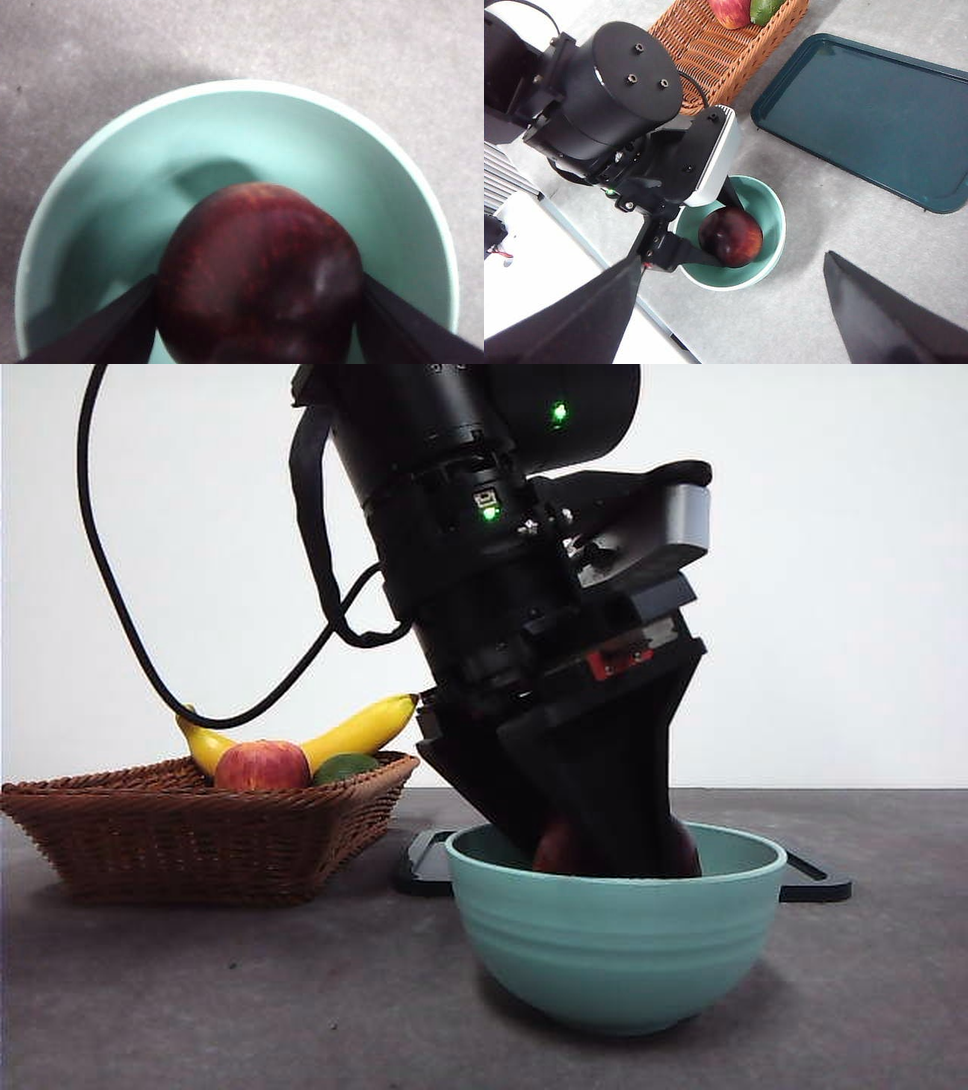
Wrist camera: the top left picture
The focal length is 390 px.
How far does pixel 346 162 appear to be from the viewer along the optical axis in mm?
131

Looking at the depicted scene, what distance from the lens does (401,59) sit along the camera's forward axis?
6.84 inches

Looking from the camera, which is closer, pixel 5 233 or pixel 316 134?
pixel 316 134

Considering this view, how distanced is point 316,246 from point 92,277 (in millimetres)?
78

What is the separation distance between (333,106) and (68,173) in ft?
0.243

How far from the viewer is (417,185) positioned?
111 mm

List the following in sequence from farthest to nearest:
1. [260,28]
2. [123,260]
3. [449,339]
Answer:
1. [260,28]
2. [123,260]
3. [449,339]

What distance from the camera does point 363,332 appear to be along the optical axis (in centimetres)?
10.8

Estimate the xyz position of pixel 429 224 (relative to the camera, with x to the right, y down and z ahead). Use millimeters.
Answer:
(54, 13, 113)

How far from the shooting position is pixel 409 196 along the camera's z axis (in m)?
0.115

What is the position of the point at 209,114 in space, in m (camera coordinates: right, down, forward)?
(-0.010, -0.021, 0.123)

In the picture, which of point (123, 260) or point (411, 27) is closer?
point (123, 260)

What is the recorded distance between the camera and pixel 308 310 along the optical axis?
0.309ft

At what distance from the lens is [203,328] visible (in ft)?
0.316

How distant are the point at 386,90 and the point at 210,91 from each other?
9.8 centimetres

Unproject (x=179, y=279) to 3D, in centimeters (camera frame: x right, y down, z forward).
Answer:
(-1.6, 2.5, 10.2)

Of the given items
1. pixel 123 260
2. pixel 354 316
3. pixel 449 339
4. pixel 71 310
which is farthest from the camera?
pixel 123 260

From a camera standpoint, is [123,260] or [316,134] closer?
[316,134]

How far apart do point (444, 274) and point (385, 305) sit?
0.093 feet

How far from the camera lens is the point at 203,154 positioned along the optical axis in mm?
149

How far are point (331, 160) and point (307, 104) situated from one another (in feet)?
0.099

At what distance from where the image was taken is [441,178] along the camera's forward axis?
17.2 cm

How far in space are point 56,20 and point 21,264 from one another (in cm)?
10.6
